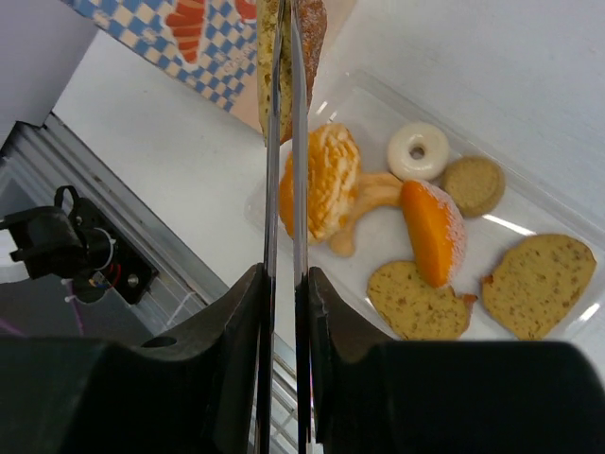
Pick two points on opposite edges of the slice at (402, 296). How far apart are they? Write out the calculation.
True span ≈ 11.4 cm
Opposite edges: (369, 278), (464, 330)
Apparent span = √((464 - 369)² + (330 - 278)²) = 108 px
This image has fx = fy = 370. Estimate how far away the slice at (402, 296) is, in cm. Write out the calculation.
Distance = focal length · true span / apparent span = 370 · 11.4 / 108 = 39.1 cm
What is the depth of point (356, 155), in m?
0.38
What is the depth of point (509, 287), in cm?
38.1
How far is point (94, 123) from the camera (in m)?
0.62
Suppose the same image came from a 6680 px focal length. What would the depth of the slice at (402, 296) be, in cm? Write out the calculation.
Distance = focal length · true span / apparent span = 6680 · 11.4 / 108 = 705.1 cm
